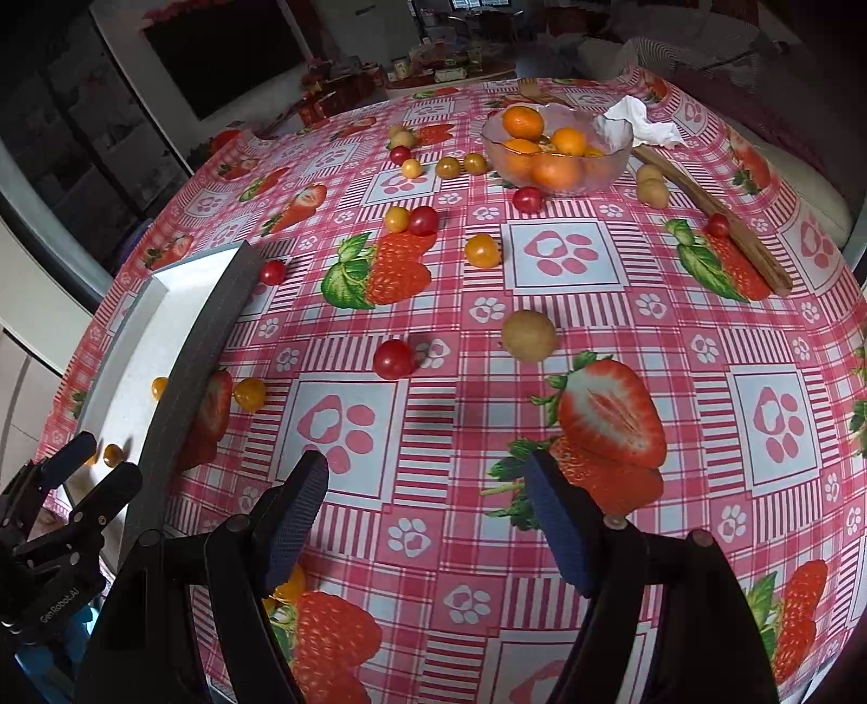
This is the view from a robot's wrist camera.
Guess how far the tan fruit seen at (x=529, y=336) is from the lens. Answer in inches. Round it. Relative to the camera, the tan fruit seen at (x=529, y=336) sits at a depth of 6 inches.
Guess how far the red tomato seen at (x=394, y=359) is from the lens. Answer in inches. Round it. Relative to the camera, the red tomato seen at (x=394, y=359) sits at a depth of 6 inches.
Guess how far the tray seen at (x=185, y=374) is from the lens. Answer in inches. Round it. Relative to the camera, the tray seen at (x=185, y=374) sits at a depth of 8 inches.
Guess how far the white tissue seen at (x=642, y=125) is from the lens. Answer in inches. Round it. Relative to the camera, the white tissue seen at (x=642, y=125) sits at a depth of 8 inches.
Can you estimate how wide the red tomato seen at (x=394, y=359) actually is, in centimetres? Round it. The real width of the red tomato seen at (x=394, y=359) is roughly 2 centimetres.
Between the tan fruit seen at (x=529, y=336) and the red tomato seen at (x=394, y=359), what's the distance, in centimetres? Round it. The estimated distance from the red tomato seen at (x=394, y=359) to the tan fruit seen at (x=529, y=336) is 6 centimetres.
